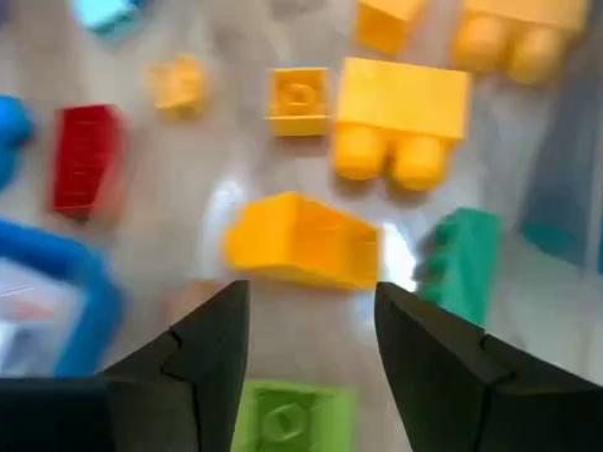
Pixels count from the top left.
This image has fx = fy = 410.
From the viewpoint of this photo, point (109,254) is 23.1 cm away.
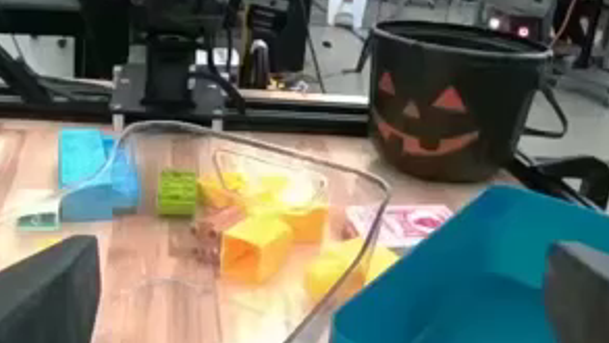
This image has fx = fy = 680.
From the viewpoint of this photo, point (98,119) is 73.8 cm away.
